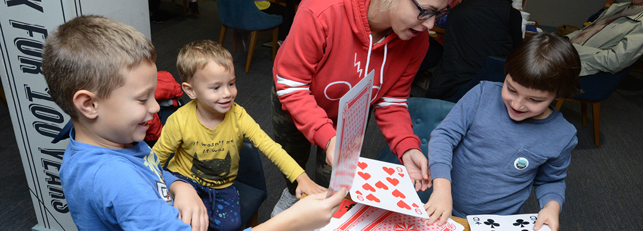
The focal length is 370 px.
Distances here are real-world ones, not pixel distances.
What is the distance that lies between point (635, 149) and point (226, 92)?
3610 millimetres

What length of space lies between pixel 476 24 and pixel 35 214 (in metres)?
2.98

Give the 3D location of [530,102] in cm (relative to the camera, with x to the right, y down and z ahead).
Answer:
(67, -4, 119)

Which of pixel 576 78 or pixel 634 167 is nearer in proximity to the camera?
pixel 576 78

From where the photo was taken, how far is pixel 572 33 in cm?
370

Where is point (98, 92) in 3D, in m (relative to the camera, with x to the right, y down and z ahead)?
(-0.45, -0.05, 0.74)

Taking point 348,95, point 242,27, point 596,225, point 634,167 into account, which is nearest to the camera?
point 348,95

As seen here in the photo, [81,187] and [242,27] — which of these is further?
[242,27]

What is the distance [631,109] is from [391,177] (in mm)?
4235

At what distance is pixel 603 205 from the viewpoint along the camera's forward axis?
249cm

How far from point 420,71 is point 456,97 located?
0.92 m

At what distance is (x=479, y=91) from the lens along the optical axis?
1346 mm

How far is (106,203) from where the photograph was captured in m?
0.75

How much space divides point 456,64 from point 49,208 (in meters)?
2.62

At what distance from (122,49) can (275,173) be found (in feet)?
5.81

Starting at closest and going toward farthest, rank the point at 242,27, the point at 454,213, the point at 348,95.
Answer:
1. the point at 348,95
2. the point at 454,213
3. the point at 242,27

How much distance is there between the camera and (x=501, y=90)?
4.36 feet

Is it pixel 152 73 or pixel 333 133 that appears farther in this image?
pixel 333 133

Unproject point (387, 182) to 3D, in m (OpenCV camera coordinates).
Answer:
(0.19, 0.19, 1.05)

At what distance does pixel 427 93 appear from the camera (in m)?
3.02

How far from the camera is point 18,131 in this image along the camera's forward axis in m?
1.43

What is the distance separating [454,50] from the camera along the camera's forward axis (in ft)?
9.14

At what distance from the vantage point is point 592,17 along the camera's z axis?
171 inches
